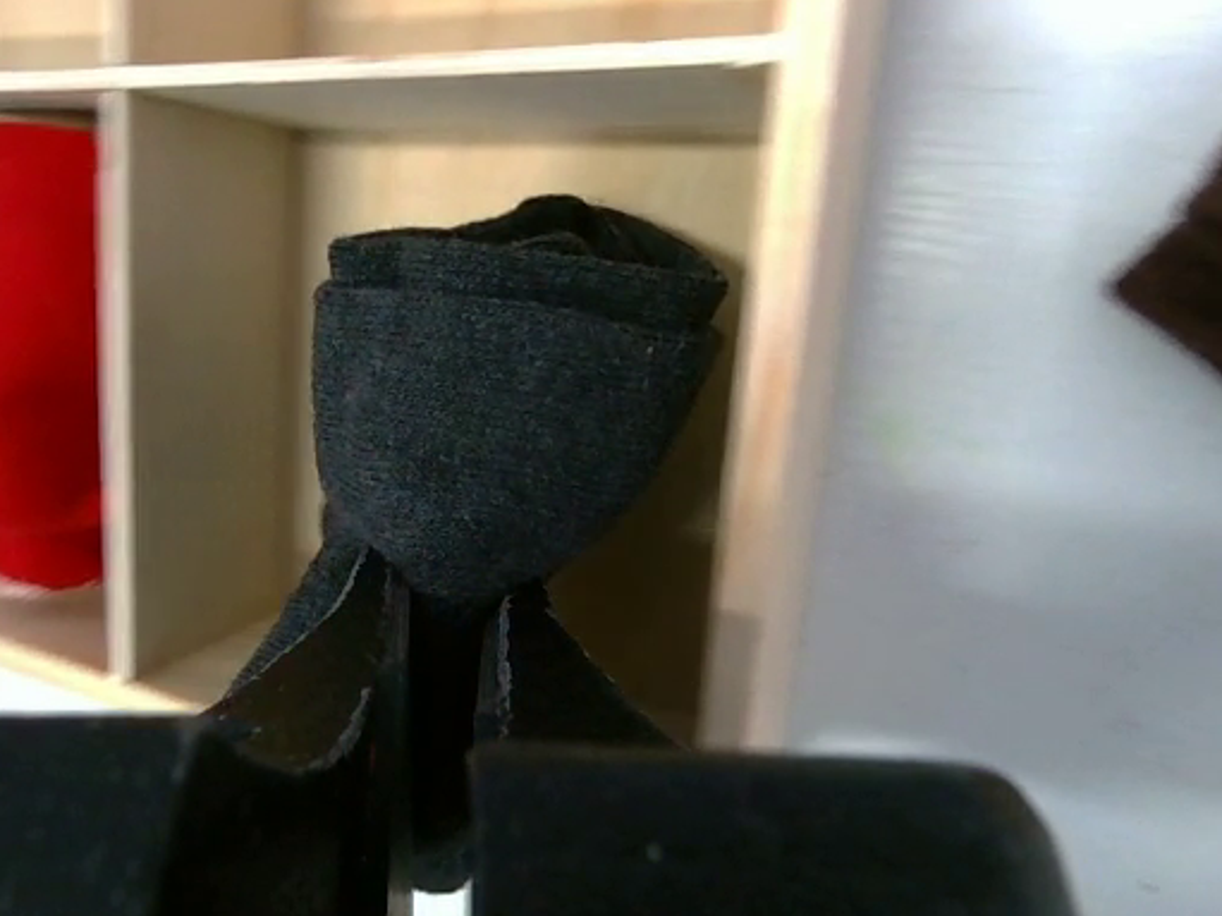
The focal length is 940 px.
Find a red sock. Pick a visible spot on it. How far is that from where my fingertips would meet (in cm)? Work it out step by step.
Where the fingertips would meet: at (468, 560), depth ≈ 14.9 cm
Red sock: at (17, 357), depth ≈ 17.8 cm
Forward = object depth - fingertip depth = 17.8 - 14.9 = 2.9 cm
Right of the fingertips ≈ -8.7 cm
Down from the fingertips ≈ -3.5 cm
Distance = √(forward² + right² + down²) = √(2.9² + (-8.7)² + (-3.5)²) = 9.8 cm
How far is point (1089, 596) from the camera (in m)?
0.15
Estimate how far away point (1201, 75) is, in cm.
13.0
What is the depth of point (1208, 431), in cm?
13.7
